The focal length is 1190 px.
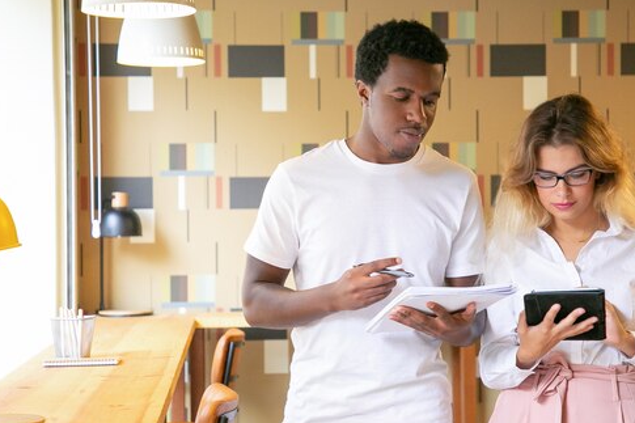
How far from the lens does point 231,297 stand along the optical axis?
5.58m

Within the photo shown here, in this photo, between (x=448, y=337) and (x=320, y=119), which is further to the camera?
(x=320, y=119)

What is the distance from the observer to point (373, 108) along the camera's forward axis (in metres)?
2.47

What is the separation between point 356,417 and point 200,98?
11.1ft

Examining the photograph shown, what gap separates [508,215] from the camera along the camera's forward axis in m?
2.56

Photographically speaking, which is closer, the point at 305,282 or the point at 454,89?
the point at 305,282

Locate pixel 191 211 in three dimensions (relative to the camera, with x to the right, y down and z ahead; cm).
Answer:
(-59, 0, 558)

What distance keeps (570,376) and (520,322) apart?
16cm

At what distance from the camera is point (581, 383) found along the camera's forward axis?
2.43 metres

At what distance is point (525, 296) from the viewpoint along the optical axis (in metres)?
2.36

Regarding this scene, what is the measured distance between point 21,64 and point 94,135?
829 mm

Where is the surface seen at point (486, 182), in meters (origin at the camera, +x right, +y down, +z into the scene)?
(0.80, -0.14, 5.64)

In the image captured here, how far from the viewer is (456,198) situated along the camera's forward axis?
8.06ft

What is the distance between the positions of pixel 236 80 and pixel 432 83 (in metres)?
3.19

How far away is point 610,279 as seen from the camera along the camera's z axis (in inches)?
97.6

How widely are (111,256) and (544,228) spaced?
10.9 feet

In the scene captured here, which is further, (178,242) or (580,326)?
(178,242)

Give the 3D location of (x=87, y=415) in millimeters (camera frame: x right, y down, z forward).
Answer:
(-484, 429, 2490)

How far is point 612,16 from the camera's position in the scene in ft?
18.7

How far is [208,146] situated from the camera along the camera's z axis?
5.56 metres

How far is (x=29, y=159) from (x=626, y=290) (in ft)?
9.80
